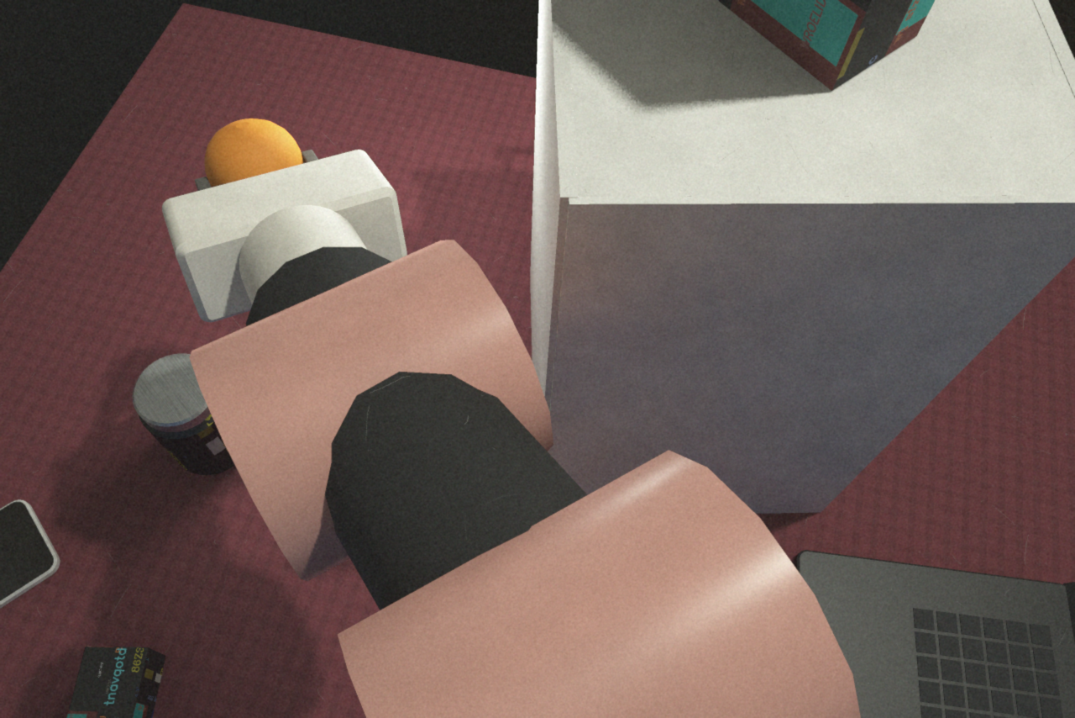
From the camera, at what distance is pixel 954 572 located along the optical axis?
729 millimetres

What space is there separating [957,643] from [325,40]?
0.91m

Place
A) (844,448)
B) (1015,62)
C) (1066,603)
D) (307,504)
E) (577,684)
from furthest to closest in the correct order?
1. (1066,603)
2. (844,448)
3. (1015,62)
4. (307,504)
5. (577,684)

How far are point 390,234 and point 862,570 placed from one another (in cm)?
49.8

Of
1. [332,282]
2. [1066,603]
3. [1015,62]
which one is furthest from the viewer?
[1066,603]

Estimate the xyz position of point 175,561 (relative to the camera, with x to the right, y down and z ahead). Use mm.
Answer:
(-306, 171, 729)

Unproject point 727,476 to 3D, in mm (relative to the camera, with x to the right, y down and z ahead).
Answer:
(149, 92, 677)

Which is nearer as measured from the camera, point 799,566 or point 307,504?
point 307,504

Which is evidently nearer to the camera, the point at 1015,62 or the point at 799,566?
the point at 1015,62

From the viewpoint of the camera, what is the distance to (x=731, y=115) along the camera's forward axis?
401 millimetres

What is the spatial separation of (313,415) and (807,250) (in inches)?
9.46

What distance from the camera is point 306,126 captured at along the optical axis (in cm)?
96.1

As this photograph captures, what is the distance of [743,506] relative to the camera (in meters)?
0.24

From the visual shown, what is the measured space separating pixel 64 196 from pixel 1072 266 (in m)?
1.06

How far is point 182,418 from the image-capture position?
0.67 meters

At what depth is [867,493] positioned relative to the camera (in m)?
0.77

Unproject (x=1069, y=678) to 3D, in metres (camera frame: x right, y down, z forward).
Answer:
(0.427, 0.256, 0.691)

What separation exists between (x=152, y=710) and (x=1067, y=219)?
0.69 m

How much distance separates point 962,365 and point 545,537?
0.37 m

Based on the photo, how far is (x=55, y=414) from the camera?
2.590 ft

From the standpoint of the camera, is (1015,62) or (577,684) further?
(1015,62)

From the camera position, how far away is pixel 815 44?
401 millimetres

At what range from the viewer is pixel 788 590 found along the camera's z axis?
231mm
